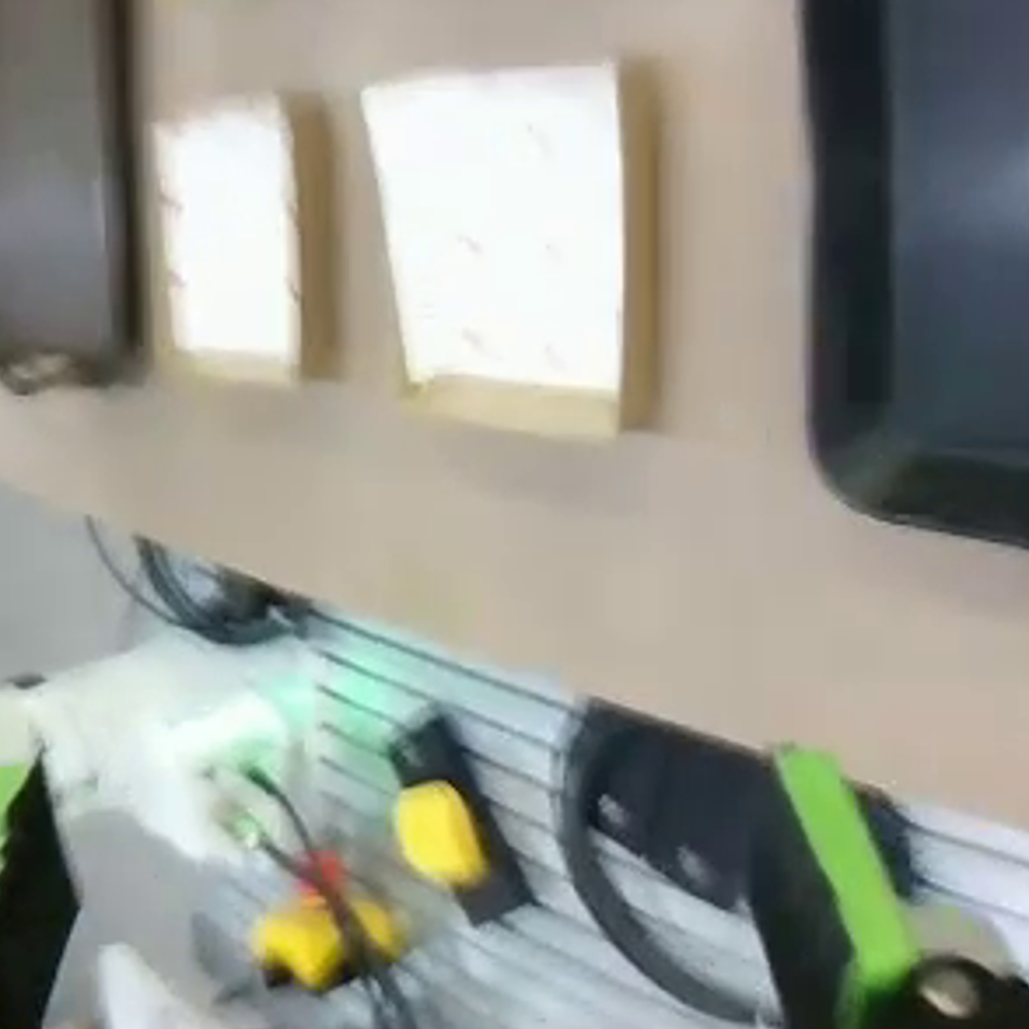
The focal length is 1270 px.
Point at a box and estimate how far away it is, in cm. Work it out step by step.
Pixel: (502, 229)
Opposite edges: (511, 71), (511, 425)
Apparent size = 425 - 71 = 354 px
True size ≈ 14.2 cm
Distance = focal length * true size / apparent size = 1270 * 14.2 / 354 = 50.9 cm
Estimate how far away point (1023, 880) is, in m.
0.50
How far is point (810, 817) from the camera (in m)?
0.12
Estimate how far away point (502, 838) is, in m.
0.80
